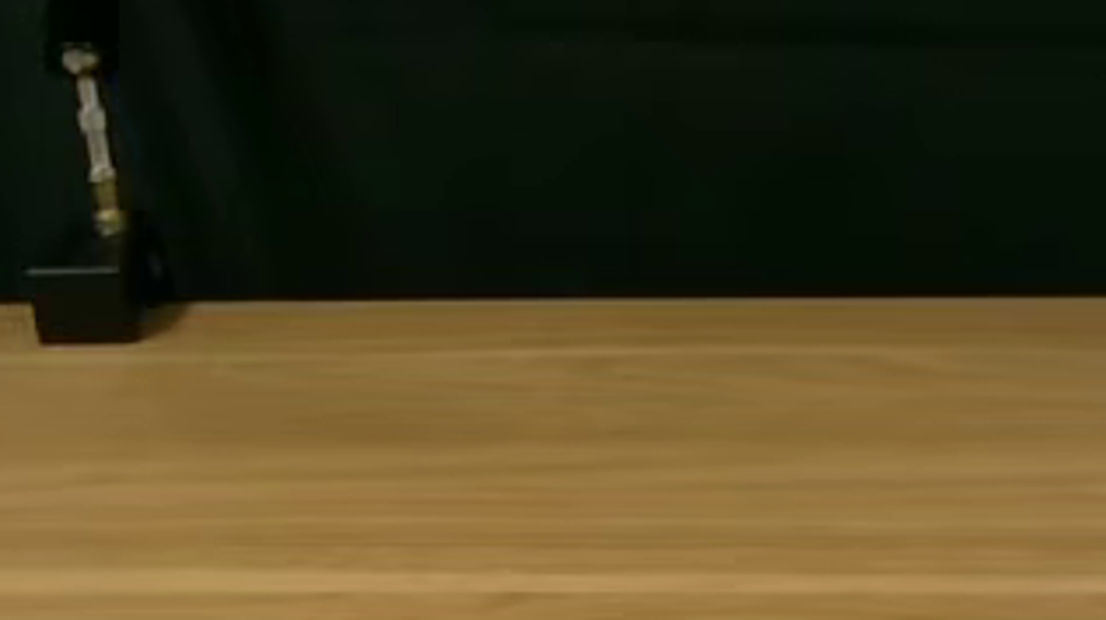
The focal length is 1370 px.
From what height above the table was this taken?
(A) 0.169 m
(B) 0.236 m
(B) 0.236 m
